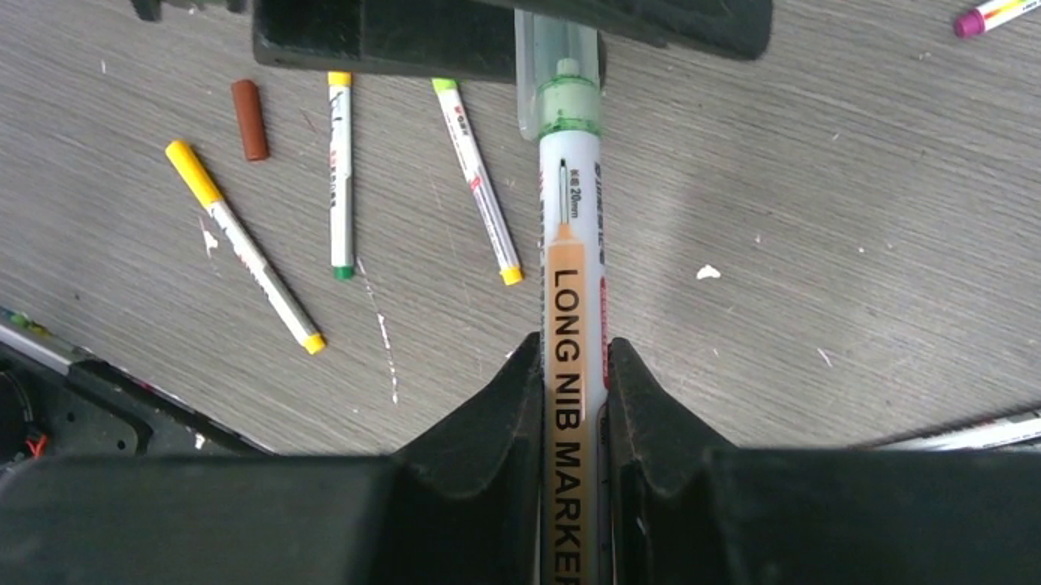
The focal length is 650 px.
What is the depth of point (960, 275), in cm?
27.8
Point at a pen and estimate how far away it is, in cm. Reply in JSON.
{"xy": [191, 170], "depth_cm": 35.5}
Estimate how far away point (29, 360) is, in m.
0.406
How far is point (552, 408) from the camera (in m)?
0.105
